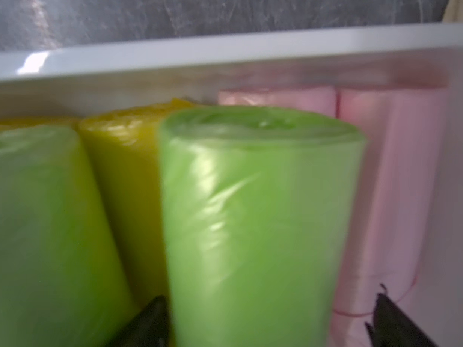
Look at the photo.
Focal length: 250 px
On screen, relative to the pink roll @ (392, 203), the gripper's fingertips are lower.
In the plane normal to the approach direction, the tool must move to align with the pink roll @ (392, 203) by 48 millimetres to the right and 33 millimetres up.
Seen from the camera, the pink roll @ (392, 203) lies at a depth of 98 millimetres.
